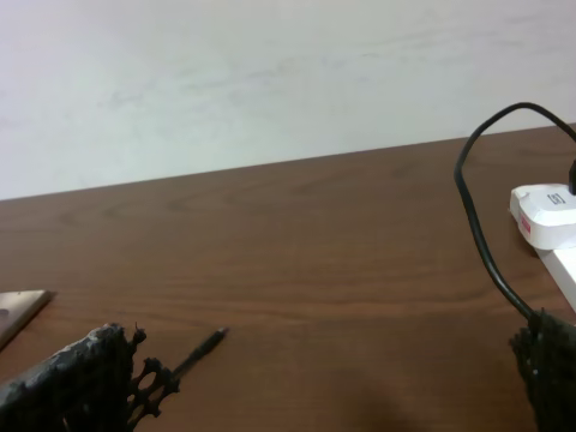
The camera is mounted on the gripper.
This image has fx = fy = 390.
Input: For this image, determine the depth of pixel (226, 352). In mm, please.
Output: 323 mm.
Input: Is pixel (321, 241) in front of pixel (1, 33), as seen from the camera?
Output: Yes.
Input: Pixel (304, 369) or pixel (487, 58): which one is farther away from the camera?
Output: Pixel (487, 58).
